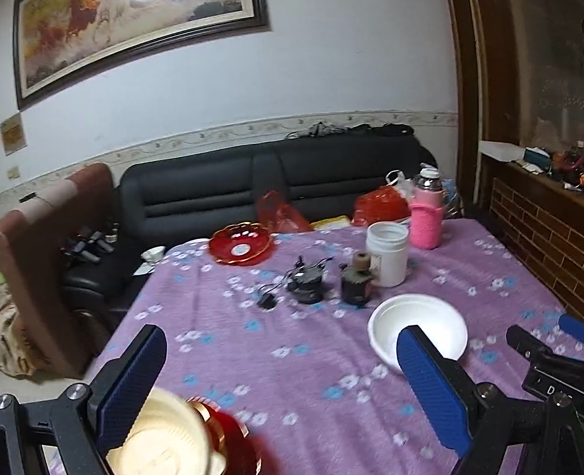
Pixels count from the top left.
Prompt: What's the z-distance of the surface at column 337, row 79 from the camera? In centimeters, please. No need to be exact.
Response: 159 cm.

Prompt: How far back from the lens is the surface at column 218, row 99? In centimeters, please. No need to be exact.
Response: 159 cm.

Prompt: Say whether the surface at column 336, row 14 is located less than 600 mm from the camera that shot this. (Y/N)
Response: N.

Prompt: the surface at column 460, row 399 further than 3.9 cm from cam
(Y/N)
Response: Y.

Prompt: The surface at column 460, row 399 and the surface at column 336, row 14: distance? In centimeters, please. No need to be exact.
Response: 193 cm.

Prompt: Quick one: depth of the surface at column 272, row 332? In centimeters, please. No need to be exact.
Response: 49 cm.

